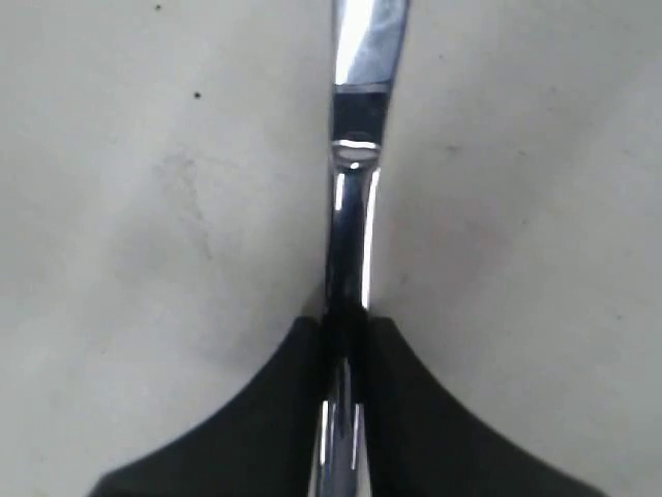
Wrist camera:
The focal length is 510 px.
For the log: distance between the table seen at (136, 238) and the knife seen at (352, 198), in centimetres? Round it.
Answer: Approximately 5 centimeters
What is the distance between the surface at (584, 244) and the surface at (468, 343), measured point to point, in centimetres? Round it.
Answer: Approximately 3 centimeters
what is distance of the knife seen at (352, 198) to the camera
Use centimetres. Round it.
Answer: Approximately 11 centimeters
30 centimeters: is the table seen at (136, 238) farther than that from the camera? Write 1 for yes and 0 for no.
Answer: 0
